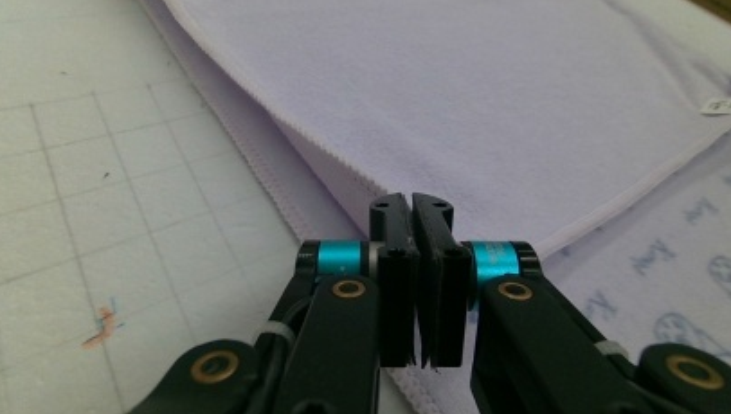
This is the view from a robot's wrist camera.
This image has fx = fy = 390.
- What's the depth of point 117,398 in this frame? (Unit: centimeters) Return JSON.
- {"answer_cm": 9.5}
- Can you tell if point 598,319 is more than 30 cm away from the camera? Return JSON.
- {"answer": false}
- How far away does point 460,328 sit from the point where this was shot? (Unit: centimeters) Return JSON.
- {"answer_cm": 8.0}
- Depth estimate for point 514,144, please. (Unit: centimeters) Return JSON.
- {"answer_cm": 19.2}
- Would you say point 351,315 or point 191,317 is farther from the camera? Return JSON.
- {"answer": "point 191,317"}
